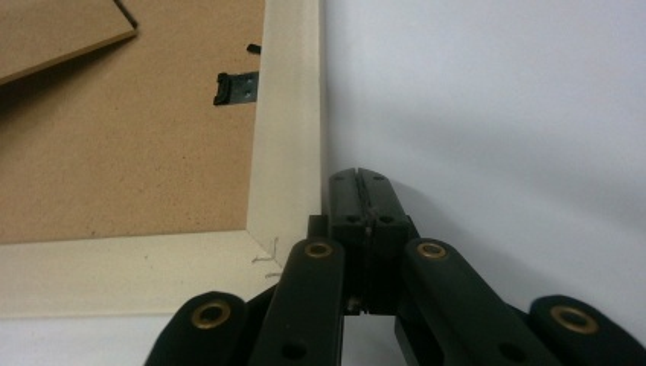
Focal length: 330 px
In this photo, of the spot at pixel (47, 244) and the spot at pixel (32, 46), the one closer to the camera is the spot at pixel (47, 244).
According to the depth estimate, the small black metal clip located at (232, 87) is 167 mm from the camera.
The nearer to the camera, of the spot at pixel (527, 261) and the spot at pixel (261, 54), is the spot at pixel (527, 261).
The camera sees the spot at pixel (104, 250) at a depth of 143 mm.
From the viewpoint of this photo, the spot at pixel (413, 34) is 141 mm away.
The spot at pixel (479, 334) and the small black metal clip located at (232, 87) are 153 mm apart.
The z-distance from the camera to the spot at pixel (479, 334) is 50 mm.
